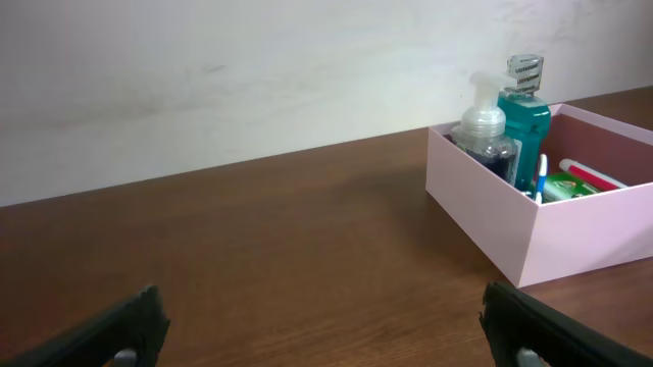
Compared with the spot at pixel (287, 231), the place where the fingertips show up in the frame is lower.
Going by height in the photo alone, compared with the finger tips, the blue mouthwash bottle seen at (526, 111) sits higher.
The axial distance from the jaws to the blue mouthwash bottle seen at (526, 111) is 26 cm.
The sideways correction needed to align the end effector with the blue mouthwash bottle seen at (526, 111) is 20 cm to the right.
